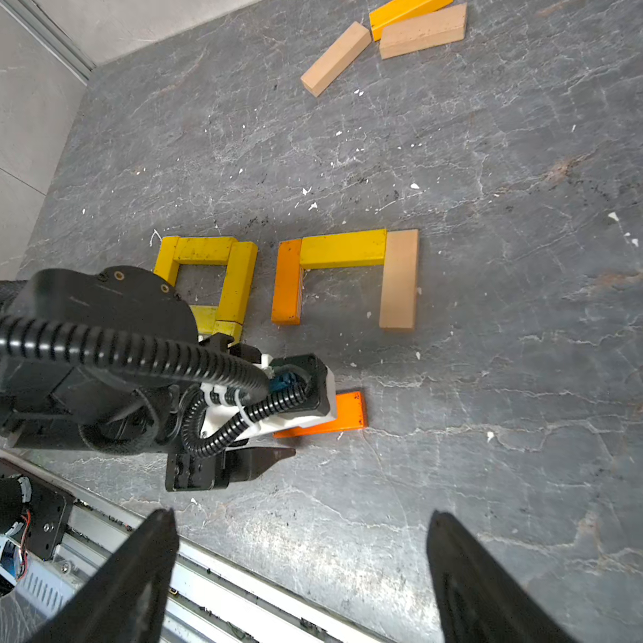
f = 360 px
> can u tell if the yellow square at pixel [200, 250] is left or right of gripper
left
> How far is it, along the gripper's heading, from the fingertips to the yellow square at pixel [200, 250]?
Around 373 mm forward.
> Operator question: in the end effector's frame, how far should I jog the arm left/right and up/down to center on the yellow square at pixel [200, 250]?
Move 135 mm left and 37 mm down.
